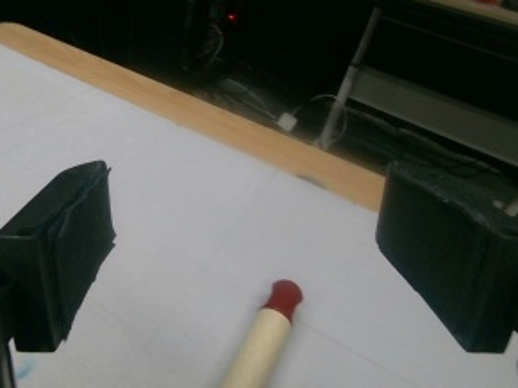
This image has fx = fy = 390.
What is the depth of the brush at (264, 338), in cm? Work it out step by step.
True size ≈ 2.2 cm
Endpoints: (248, 330), (283, 348)
Apparent size = sqrt((283 - 248)^2 + (348 - 330)^2) = 39 px
Depth = focal length * true size / apparent size = 390 * 2.2 / 39 = 22.0 cm
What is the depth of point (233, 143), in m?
0.448
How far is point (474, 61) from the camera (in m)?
1.327
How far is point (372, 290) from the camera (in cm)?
29.1
